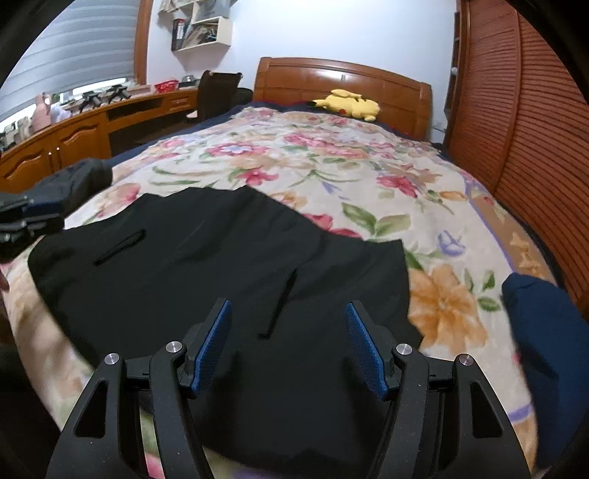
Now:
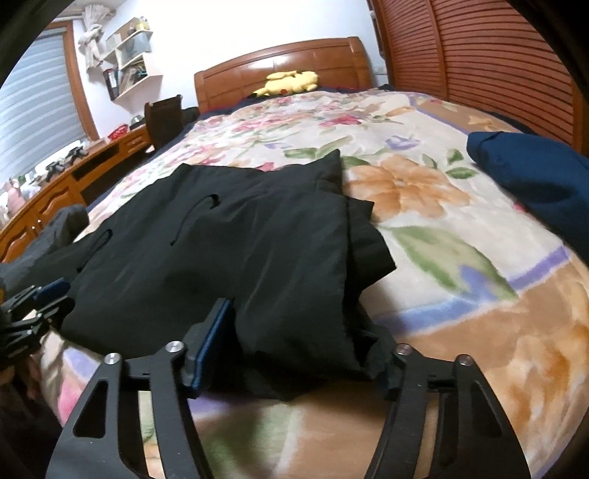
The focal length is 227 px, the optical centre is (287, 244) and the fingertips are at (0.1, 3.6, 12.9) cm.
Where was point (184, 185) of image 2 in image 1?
[243, 220]
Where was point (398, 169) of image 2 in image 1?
[444, 287]
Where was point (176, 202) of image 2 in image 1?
[233, 241]
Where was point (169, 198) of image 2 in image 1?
[225, 229]
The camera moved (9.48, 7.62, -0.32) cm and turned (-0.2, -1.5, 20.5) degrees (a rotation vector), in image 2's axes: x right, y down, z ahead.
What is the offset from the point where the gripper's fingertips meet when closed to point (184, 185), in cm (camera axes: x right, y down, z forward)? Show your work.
In image 1: (243, 220)
Lens distortion: too large to triangulate
Estimated depth ≈ 30.1 cm
Right of the camera ≈ -15.1 cm
Down from the camera ≈ -8.6 cm
From the fingertips = (right, down, depth) − fingertips = (-15.1, -8.6, 30.1) − (0.1, 3.6, 12.9) = (-15.2, -12.2, 17.2) cm
Would the fingertips close on that exact spot? no
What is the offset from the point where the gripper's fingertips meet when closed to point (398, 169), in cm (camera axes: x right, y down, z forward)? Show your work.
In image 1: (444, 287)
Lens distortion: too large to triangulate
Estimated depth ≈ 27.0 cm
Right of the camera ≈ 14.9 cm
Down from the camera ≈ -10.1 cm
From the fingertips = (right, down, depth) − fingertips = (14.9, -10.1, 27.0) − (0.1, 3.6, 12.9) = (14.8, -13.7, 14.1) cm
Would the fingertips close on that exact spot? no
